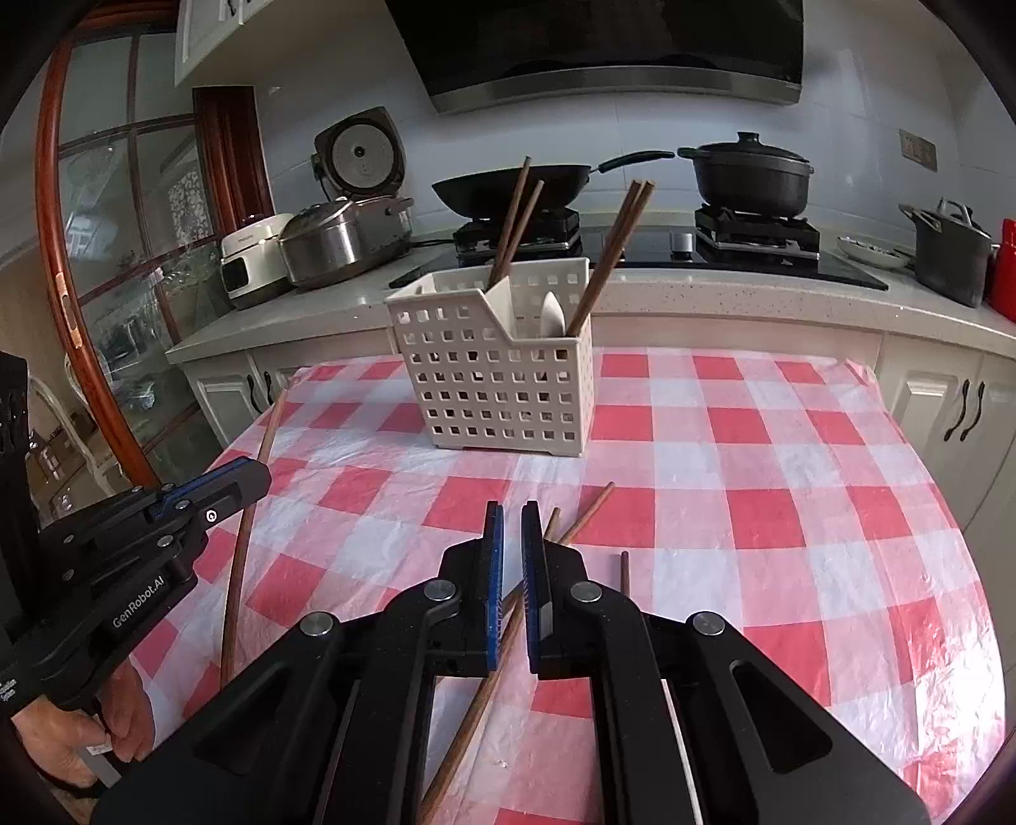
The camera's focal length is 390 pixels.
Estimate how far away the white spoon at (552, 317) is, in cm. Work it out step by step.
Physical span ~ 2.9 cm
Endpoints: (551, 337), (554, 296)
Span in pixels = sqrt((554 - 551)**2 + (337 - 296)**2) = 41 px
Depth = focal length * physical span / span in pixels = 390 * 2.9 / 41 = 27.6 cm
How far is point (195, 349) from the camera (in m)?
0.710
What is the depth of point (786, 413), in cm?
32.1
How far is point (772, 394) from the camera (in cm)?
35.3
